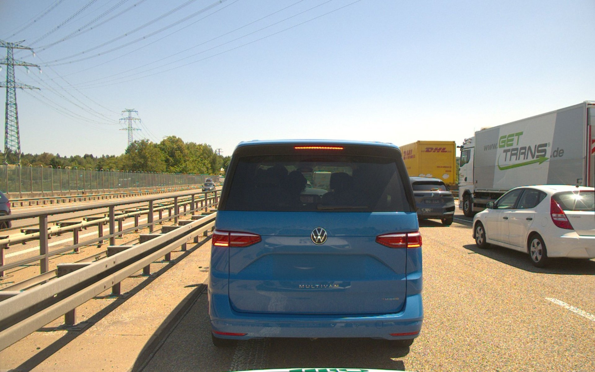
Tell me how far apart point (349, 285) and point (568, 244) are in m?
6.43

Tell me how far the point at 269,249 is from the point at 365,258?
0.79m

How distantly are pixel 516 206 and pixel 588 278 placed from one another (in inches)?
98.0

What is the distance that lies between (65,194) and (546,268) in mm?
52626

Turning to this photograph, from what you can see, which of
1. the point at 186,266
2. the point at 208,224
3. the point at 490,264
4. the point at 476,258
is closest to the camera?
the point at 186,266

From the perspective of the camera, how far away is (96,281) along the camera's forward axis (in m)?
4.72

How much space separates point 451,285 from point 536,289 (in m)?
1.20

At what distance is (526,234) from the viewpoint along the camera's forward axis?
9.88m

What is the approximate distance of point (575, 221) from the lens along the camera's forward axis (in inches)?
349

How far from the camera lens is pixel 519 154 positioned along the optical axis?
1772cm

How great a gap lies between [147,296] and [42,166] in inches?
1887

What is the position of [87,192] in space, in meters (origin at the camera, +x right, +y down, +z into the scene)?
(-25.17, 1.05, 58.72)

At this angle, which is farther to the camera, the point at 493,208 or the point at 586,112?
the point at 586,112

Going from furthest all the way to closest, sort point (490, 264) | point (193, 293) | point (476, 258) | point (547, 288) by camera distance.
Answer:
1. point (476, 258)
2. point (490, 264)
3. point (547, 288)
4. point (193, 293)

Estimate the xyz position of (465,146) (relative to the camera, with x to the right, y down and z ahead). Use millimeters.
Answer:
(7646, -1637, 23402)

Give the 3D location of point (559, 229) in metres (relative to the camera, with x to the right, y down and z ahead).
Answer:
(4.58, 0.78, 8.92)

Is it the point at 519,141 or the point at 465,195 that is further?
the point at 465,195

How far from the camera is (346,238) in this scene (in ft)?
13.1

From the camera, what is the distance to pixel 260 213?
4040 mm

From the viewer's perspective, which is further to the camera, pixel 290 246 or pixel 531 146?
pixel 531 146

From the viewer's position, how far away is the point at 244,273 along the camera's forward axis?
13.3ft

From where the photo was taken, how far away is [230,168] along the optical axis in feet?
13.5

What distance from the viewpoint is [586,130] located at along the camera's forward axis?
13.9 meters
